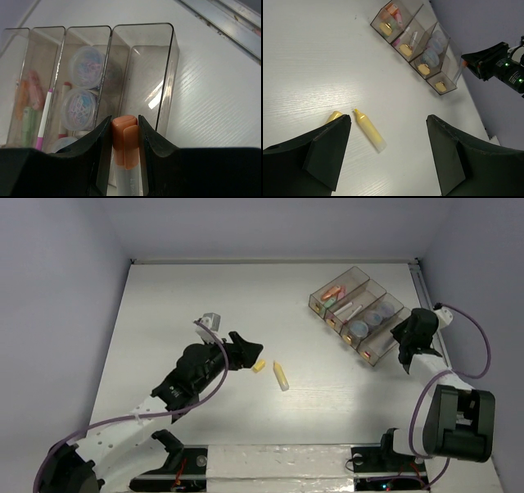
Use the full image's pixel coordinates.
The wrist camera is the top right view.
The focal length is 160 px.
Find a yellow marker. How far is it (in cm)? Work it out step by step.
Pixel: (369, 131)
Endpoints: (354, 109), (384, 149)
Span in pixels = √((384 − 354)² + (149 − 109)²) = 50 px
Real span ≈ 10.3 cm
Depth = focal length × real span ÷ span in pixels = 160 × 10.3 ÷ 50 = 33.0 cm
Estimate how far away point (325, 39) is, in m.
0.343
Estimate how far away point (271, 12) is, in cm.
29.3
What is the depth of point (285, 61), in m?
0.279
